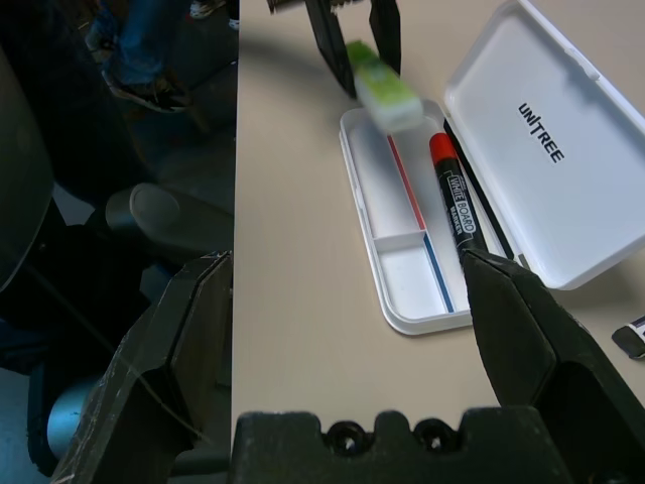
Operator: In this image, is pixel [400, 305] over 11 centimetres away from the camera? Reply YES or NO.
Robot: YES
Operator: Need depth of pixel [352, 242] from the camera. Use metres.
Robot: The depth is 0.28 metres.
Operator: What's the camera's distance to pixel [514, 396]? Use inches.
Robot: 3 inches.
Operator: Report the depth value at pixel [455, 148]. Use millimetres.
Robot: Somewhere near 311 millimetres.
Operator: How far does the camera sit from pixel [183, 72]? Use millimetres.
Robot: Roughly 1567 millimetres from the viewpoint.
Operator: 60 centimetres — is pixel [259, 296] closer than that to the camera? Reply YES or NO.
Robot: YES
